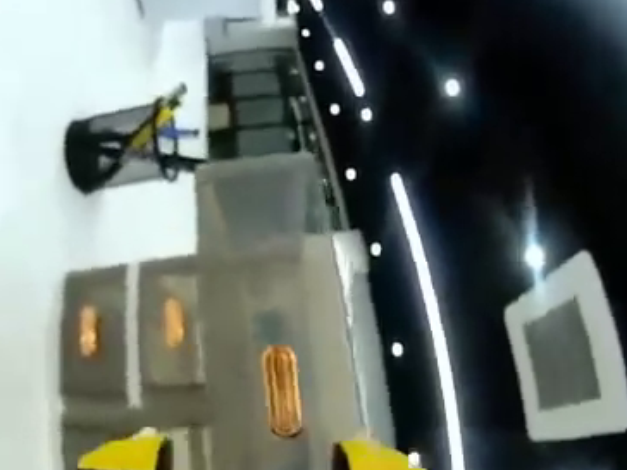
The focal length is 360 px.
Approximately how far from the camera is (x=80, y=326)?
0.230m

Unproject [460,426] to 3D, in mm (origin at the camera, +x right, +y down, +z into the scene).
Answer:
(1533, 1822, 3061)

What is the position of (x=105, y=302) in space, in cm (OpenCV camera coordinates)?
(-15.6, 4.9, 24.1)

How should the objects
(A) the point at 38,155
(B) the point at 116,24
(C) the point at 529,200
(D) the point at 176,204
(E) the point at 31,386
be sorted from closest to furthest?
(E) the point at 31,386
(A) the point at 38,155
(B) the point at 116,24
(D) the point at 176,204
(C) the point at 529,200

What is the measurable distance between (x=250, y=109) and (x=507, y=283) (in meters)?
4.431

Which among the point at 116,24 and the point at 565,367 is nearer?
the point at 116,24

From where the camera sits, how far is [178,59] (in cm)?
87.7

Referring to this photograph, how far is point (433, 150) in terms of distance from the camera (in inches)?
142.84

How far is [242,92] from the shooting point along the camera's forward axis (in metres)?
5.530

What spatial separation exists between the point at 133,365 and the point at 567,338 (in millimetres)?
2118

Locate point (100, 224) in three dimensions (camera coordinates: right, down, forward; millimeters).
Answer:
(-229, -16, 349)

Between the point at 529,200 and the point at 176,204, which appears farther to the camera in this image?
the point at 529,200

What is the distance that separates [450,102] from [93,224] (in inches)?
138.64

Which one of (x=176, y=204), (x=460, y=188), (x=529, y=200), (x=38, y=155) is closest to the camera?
(x=38, y=155)

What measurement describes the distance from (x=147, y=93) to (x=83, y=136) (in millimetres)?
337

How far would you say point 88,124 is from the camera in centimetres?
29.6

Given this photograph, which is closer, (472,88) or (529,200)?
(529,200)

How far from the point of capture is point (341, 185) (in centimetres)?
561.8

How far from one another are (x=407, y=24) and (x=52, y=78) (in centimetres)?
425.3

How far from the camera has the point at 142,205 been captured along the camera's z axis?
505 millimetres

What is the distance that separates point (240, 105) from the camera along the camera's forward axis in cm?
545.8

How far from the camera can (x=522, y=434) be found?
2282 millimetres

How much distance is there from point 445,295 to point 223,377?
379.7 cm
